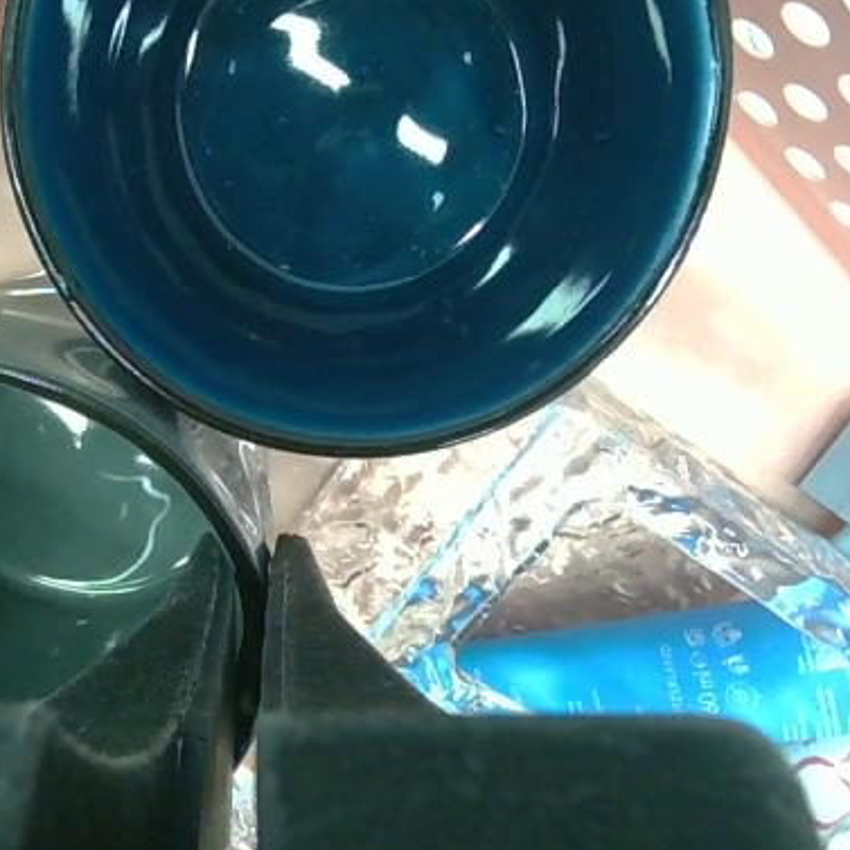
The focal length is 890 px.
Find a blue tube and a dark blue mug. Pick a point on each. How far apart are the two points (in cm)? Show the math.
Blue tube: at (731, 661), depth ~ 19.2 cm
Dark blue mug: at (481, 80), depth ~ 13.1 cm
Difference in the image plane ~ 12.2 cm
Depth difference = 19.2 - 13.1 = 6.1 cm
Straight-line distance = sqrt(difference in the image plane**2 + depth difference**2) = sqrt(12.2**2 + 6.1**2) = 13.6 cm
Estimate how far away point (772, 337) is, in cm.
20.5
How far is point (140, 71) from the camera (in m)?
0.125
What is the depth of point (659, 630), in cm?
20.2
